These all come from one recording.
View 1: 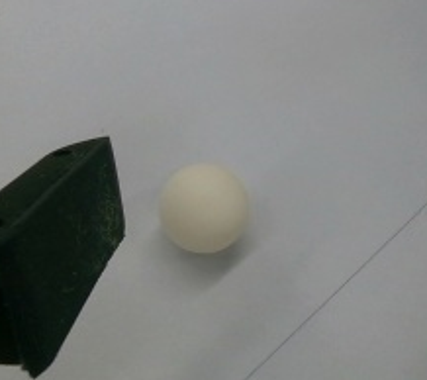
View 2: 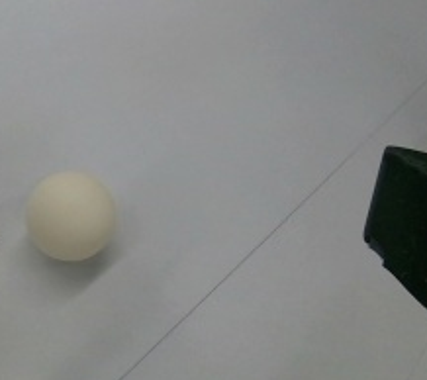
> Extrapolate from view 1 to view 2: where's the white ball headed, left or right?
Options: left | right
left
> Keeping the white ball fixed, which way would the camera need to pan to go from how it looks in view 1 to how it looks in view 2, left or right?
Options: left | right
right
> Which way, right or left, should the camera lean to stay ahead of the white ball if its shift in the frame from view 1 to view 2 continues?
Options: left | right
left
